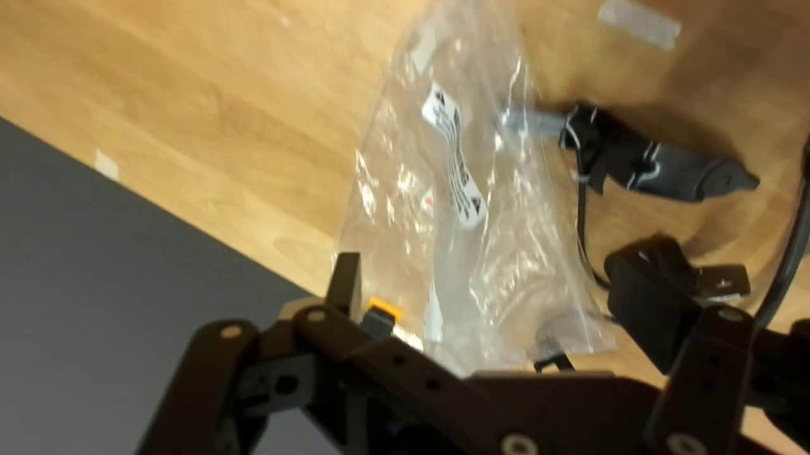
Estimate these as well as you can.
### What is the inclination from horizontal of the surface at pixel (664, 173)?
~10 deg

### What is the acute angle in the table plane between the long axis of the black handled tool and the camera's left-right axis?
~16 deg

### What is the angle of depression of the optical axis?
~53 deg

